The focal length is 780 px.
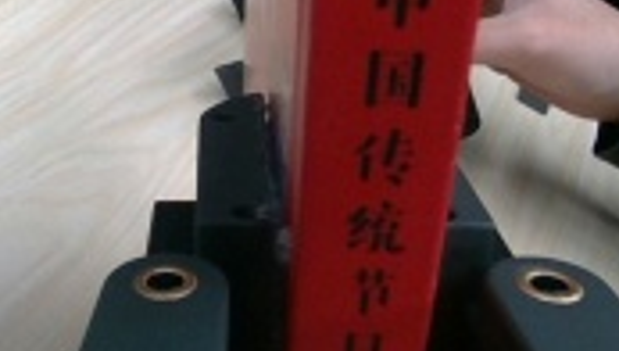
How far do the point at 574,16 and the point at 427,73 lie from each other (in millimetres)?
335

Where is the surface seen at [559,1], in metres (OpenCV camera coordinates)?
(0.117, -0.082, 0.371)

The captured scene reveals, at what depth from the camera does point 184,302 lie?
0.239 feet

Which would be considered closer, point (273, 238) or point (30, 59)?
point (273, 238)

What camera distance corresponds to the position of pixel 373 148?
6.5cm

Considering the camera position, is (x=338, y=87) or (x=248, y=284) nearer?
(x=338, y=87)

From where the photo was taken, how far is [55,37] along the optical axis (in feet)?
1.22

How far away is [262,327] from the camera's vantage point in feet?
0.28

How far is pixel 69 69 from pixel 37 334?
0.483 ft

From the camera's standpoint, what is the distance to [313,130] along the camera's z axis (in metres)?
0.06

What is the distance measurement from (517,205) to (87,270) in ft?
0.79

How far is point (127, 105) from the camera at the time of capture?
35.7 cm

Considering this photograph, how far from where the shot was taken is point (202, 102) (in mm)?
382

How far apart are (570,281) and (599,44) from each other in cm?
31.9

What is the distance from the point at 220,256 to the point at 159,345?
0.02 meters

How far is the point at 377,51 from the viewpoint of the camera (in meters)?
0.06

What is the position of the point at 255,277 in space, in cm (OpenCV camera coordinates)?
(-0.6, 1.1, 8.3)

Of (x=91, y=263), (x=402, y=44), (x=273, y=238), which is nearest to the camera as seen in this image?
(x=402, y=44)

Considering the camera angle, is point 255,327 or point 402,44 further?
point 255,327

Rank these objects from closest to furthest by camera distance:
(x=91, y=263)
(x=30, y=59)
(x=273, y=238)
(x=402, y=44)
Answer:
(x=402, y=44) → (x=273, y=238) → (x=91, y=263) → (x=30, y=59)

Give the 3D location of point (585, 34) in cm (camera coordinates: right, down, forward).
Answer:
(12.7, -6.6, 36.9)

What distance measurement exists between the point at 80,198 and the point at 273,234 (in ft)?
0.79

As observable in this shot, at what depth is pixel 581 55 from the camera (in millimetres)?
368
